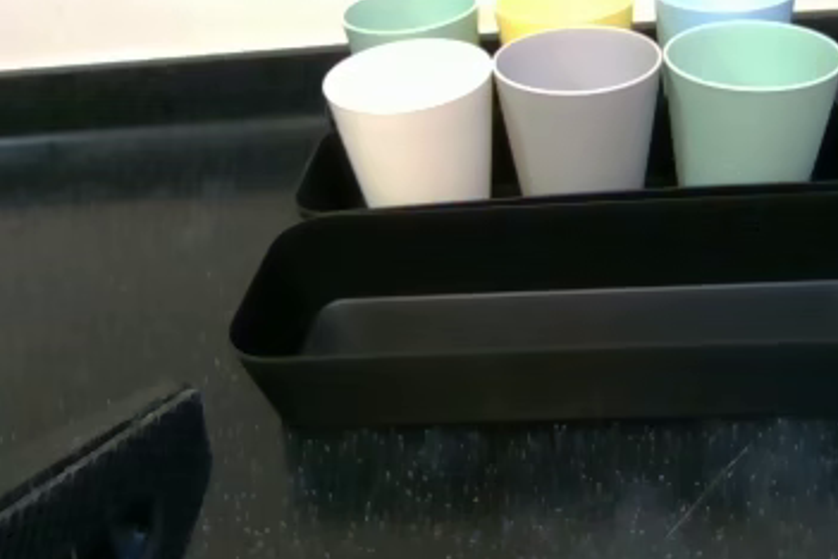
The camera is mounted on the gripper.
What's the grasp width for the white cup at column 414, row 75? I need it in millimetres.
About 65 millimetres across.
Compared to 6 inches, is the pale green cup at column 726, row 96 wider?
No.
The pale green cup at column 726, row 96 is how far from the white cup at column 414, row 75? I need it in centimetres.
Looks like 14.3 centimetres.
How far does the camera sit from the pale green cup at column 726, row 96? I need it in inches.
Close to 11.9 inches.
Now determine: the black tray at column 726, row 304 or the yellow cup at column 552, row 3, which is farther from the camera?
The yellow cup lies farther out.
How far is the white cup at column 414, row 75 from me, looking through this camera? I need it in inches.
About 14.1 inches.
